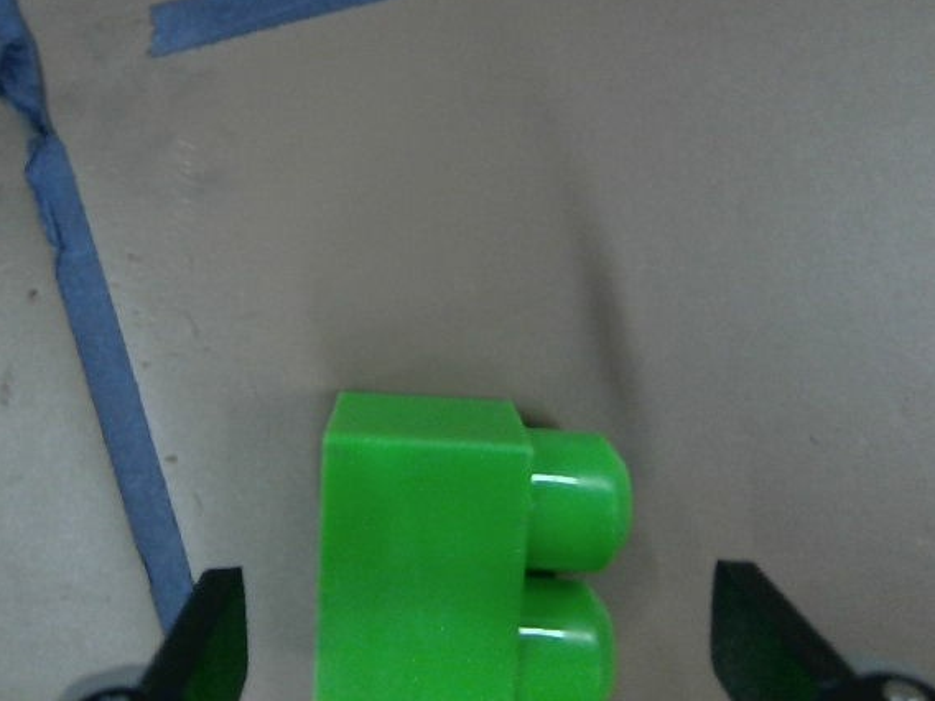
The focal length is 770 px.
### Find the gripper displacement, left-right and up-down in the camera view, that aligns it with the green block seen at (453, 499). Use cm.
Translate 0.5 cm left and 2.6 cm up.

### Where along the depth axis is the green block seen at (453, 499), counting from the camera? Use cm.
Estimated at 13.6 cm.

